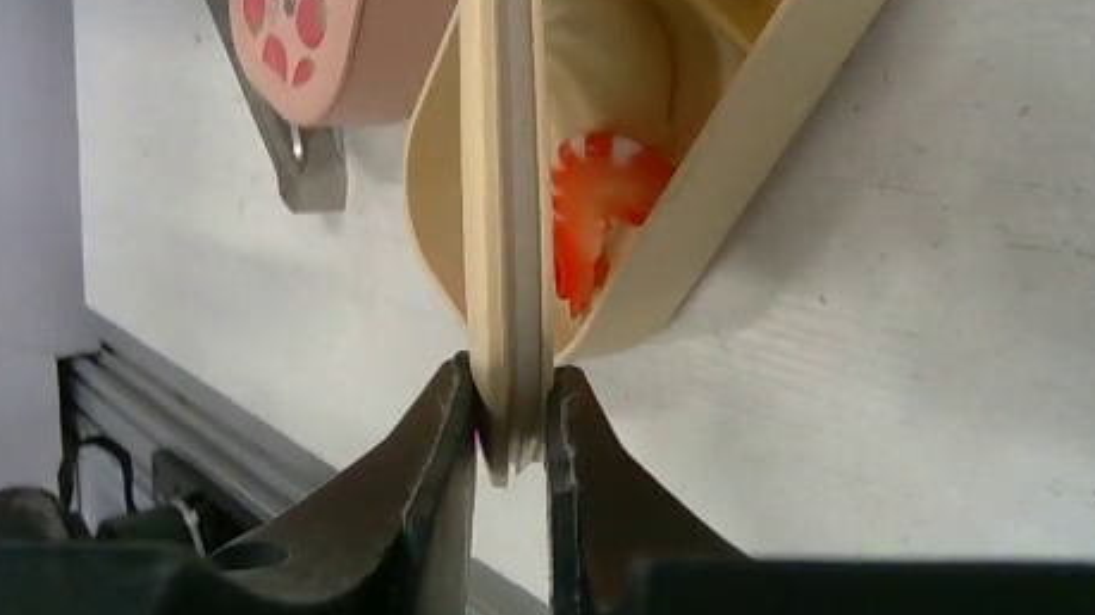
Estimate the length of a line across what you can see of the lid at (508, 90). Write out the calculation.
True span ~ 1.1 cm
Edge pixels: (461, 92), (542, 89)
Apparent span = sqrt((542 - 461)**2 + (92 - 89)**2) = 81 px
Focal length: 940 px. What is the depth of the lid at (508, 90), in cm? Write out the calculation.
Distance = focal length * true span / apparent span = 940 * 1.1 / 81 = 12.8 cm
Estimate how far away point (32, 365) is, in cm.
78.8
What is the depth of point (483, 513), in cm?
36.9
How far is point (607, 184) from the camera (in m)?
0.255
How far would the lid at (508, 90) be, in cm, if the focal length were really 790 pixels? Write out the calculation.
Distance = focal length * true span / apparent span = 790 * 1.1 / 81 = 10.7 cm
